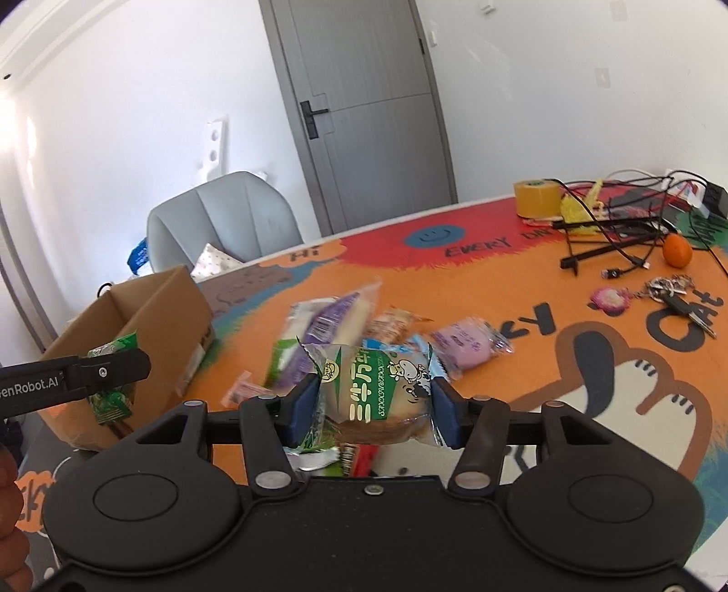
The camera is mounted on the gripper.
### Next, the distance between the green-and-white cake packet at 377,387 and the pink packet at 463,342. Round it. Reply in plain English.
The estimated distance from the pink packet at 463,342 to the green-and-white cake packet at 377,387 is 0.14m.

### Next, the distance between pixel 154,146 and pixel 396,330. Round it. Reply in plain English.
The estimated distance from pixel 396,330 to pixel 154,146 is 2.11m.

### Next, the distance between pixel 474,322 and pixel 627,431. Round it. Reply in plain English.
The estimated distance from pixel 627,431 to pixel 474,322 is 0.15m.

